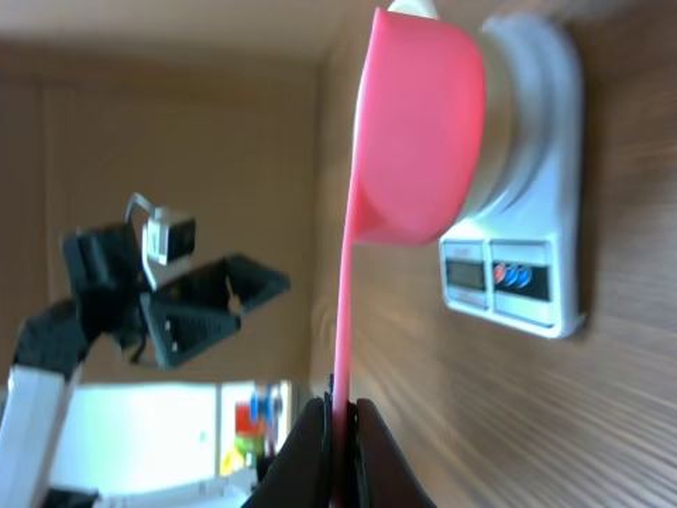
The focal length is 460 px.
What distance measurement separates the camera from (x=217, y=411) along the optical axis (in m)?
2.23

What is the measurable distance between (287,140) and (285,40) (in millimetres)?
220

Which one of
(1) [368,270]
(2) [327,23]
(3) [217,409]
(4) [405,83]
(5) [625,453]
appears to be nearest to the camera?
(4) [405,83]

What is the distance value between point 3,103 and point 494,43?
1029mm

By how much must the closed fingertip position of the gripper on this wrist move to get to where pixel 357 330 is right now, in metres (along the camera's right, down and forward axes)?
(0.031, 0.091, 0.656)

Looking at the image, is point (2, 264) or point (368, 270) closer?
point (368, 270)

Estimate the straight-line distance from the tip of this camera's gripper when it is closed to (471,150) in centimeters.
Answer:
8.0

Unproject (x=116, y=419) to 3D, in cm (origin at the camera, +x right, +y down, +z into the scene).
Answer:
(-105.7, 78.8, 217.3)

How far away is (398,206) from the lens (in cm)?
12.2

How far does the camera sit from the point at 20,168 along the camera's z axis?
95.1cm

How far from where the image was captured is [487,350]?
1.256ft

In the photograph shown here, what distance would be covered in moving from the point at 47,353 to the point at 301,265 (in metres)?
0.69

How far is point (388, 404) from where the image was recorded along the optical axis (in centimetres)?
60.6

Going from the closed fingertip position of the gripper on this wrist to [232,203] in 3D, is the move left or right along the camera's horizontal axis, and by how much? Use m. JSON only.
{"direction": "left", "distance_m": 0.246}

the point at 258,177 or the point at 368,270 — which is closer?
the point at 368,270

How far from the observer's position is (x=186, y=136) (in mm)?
1023

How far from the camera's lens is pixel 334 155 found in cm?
93.2

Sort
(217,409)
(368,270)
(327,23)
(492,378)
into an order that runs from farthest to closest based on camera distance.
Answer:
1. (217,409)
2. (327,23)
3. (368,270)
4. (492,378)

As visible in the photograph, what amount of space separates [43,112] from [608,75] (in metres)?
1.05

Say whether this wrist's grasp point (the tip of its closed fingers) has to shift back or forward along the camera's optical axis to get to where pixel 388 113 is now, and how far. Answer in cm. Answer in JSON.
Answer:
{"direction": "forward", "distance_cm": 2.6}

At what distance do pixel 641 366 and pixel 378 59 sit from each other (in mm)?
221

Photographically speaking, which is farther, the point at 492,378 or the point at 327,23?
the point at 327,23

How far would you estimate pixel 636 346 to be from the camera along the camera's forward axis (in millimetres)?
242

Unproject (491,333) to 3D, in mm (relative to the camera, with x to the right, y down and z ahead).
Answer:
(126, 66, 376)

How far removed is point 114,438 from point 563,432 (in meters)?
2.37

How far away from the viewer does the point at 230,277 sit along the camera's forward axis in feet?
1.63

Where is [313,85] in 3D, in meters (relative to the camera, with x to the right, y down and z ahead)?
(-0.058, -0.398, 1.078)
